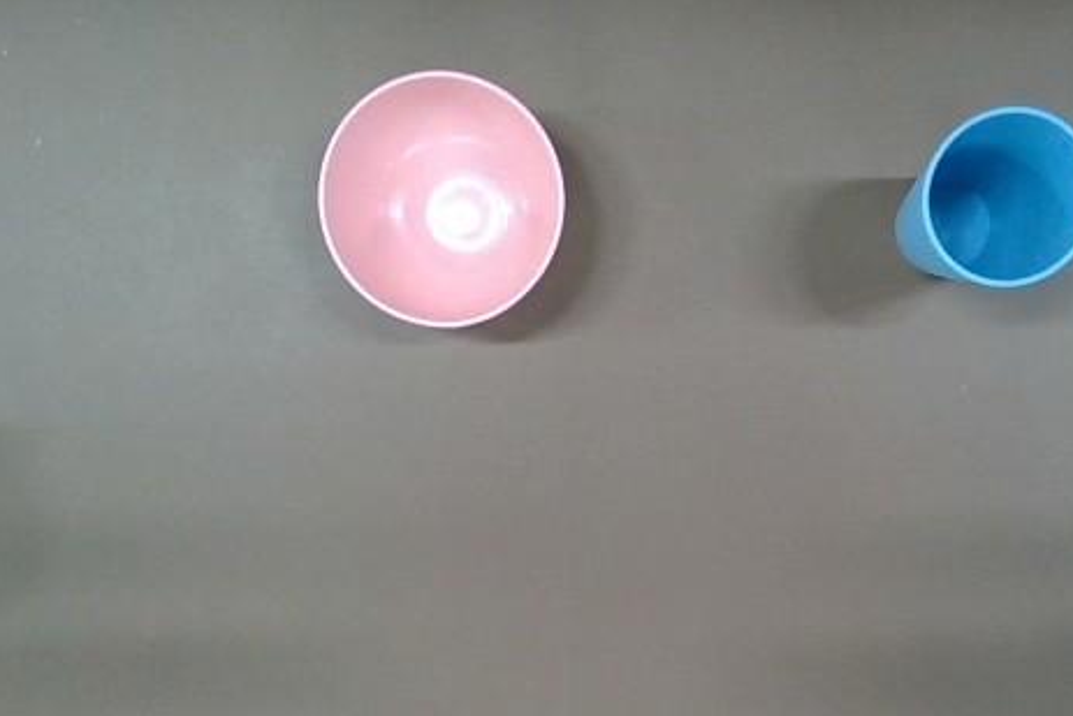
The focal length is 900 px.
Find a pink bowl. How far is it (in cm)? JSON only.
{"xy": [441, 174], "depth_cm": 52.3}
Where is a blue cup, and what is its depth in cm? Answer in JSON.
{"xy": [1002, 209], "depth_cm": 50.5}
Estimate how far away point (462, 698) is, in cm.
58.4
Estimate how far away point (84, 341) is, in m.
0.558
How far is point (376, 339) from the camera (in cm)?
55.0
